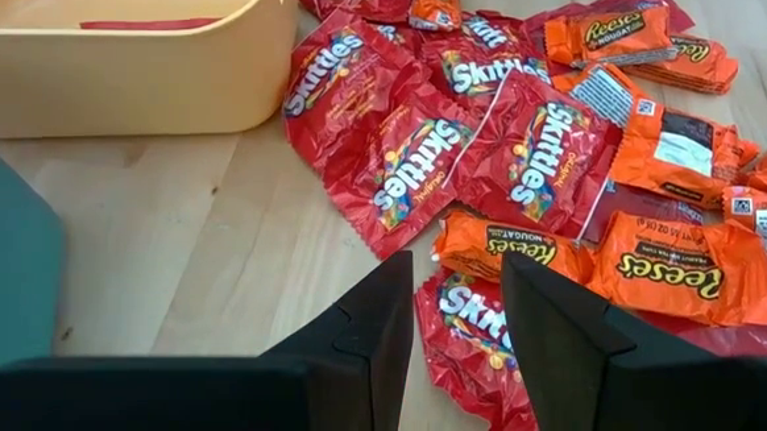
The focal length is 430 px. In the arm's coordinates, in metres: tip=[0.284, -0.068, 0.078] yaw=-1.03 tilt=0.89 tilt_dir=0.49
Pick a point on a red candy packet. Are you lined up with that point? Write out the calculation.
Red candy packet: pixel (469, 359)
Going straight down, the gripper lands at: (439, 342)
Offset right in the image ≈ 0.011 m
Offset up in the image ≈ -0.007 m
Image right, in the arm's axes = (cos(yaw), sin(yaw)) = (cos(-1.03), sin(-1.03)) = (0.515, -0.857)
Image up, in the arm's axes = (-sin(yaw), cos(yaw)) = (0.857, 0.515)
Move = offset right × image right + offset up × image up = 0.011 × (0.515, -0.857) + (-0.007) × (0.857, 0.515) = (0.000, -0.013) m
New position = tip + move = (0.284, -0.068) + (0.000, -0.013) = (0.284, -0.081) m
Length of the move = √(0.000² + (-0.013)²) = 0.013 m
Lined up (within 0.02 m)? 0.013 < 0.02, so yes
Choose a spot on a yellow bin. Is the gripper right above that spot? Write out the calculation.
Yellow bin: pixel (92, 82)
Going straight down, the gripper lands at: (439, 342)
Offset right in the image ≈ -0.151 m
Offset up in the image ≈ 0.095 m
Image right, in the arm's axes = (cos(yaw), sin(yaw)) = (cos(-1.03), sin(-1.03)) = (0.515, -0.857)
Image up, in the arm's axes = (-sin(yaw), cos(yaw)) = (0.857, 0.515)
Move = offset right × image right + offset up × image up = -0.151 × (0.515, -0.857) + 0.095 × (0.857, 0.515) = (0.004, 0.178) m
New position = tip + move = (0.284, -0.068) + (0.004, 0.178) = (0.288, 0.110) m
Length of the move = √(0.004² + 0.178²) = 0.178 m
Lined up (within 0.02 m)? 0.178 ≥ 0.02, so no
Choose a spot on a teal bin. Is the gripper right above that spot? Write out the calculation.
Teal bin: pixel (30, 224)
Going straight down, the gripper lands at: (439, 342)
Offset right in the image ≈ -0.167 m
Offset up in the image ≈ 0.039 m
Image right, in the arm's axes = (cos(yaw), sin(yaw)) = (cos(-1.03), sin(-1.03)) = (0.515, -0.857)
Image up, in the arm's axes = (-sin(yaw), cos(yaw)) = (0.857, 0.515)
Move = offset right × image right + offset up × image up = -0.167 × (0.515, -0.857) + 0.039 × (0.857, 0.515) = (-0.053, 0.163) m
New position = tip + move = (0.284, -0.068) + (-0.053, 0.163) = (0.231, 0.095) m
Length of the move = √((-0.053)² + 0.163²) = 0.171 m
Lined up (within 0.02 m)? 0.171 ≥ 0.02, so no
